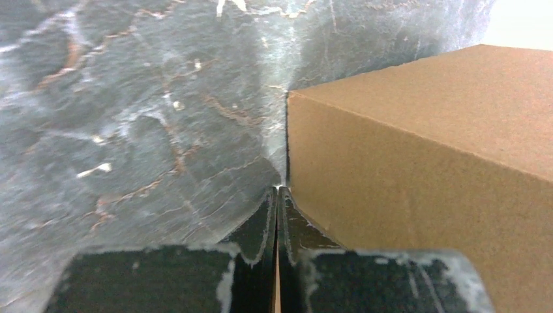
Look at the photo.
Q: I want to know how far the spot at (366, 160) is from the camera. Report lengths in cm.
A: 10.5 cm
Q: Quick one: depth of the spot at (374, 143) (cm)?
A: 9.9 cm
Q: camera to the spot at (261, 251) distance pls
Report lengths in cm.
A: 7.0 cm
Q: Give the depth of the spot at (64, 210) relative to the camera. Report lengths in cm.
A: 9.0 cm
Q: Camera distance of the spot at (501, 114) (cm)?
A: 9.6 cm
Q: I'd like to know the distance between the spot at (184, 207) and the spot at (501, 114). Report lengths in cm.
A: 12.4 cm
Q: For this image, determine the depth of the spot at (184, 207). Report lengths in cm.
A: 12.0 cm
